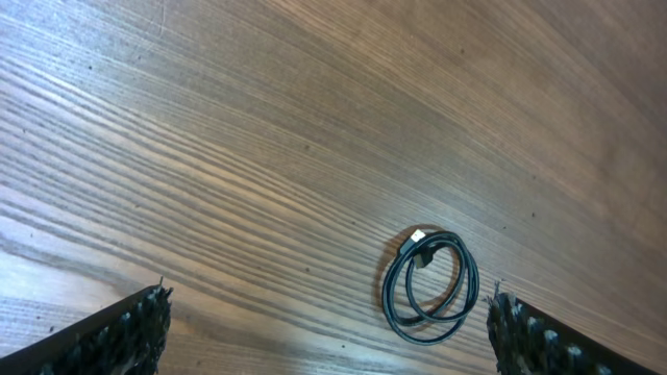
Q: What depth would a depth sensor at the camera report for the spot at (162, 185)? Use centimetres.
A: 25.6 centimeters.
Q: What depth would a depth sensor at the camera report for the spot at (478, 82)? Use centimetres.
A: 34.8 centimeters.
Q: What depth would a depth sensor at the camera report for the spot at (534, 68)? Use centimetres.
A: 37.2 centimeters.
Q: What depth would a depth sensor at the camera report for the spot at (573, 142)? Use centimetres.
A: 40.8 centimeters.
